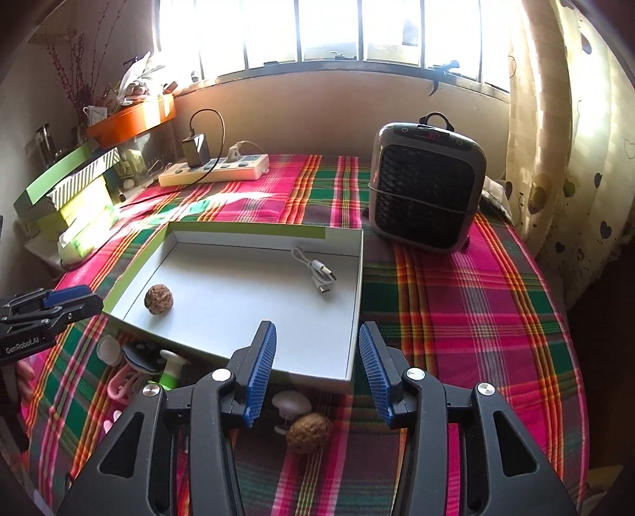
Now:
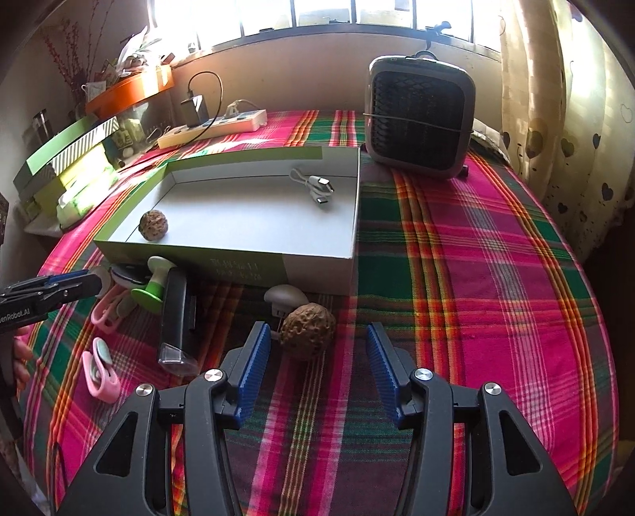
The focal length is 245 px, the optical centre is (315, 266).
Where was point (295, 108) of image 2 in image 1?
[298, 150]
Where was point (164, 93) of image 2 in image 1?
[165, 123]
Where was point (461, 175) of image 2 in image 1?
[462, 248]
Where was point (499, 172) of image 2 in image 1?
[499, 234]
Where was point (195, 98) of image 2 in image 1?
[197, 138]
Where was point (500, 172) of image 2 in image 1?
[500, 233]
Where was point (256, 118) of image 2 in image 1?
[258, 166]
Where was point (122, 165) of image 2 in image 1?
[123, 199]
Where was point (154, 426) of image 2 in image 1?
on the gripper
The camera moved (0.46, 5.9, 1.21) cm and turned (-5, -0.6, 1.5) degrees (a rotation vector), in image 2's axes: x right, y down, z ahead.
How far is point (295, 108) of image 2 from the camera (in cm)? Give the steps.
Match in image 1: (298, 150)
Lens distortion: too large to triangulate
Estimated depth ≈ 51.8 cm
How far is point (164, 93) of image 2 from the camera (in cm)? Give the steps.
Match in image 1: (165, 123)
Lens distortion: too large to triangulate
Estimated depth ≈ 45.7 cm
